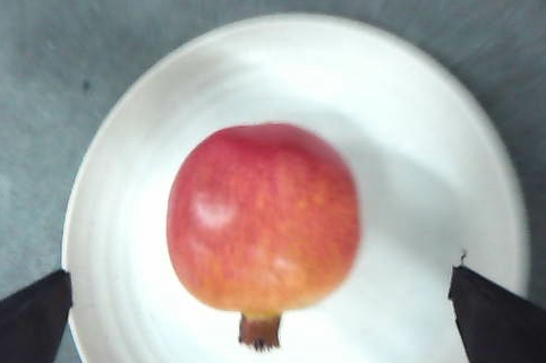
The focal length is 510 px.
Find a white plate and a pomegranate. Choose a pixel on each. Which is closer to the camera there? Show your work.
White plate: at (368, 361), depth ≈ 22.1 cm
Pomegranate: at (263, 226), depth ≈ 18.4 cm
Depths: 18.4 < 22.1
Closer to the camera: pomegranate
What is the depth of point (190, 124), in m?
0.259
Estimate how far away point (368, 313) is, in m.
0.225
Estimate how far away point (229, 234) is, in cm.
18.7
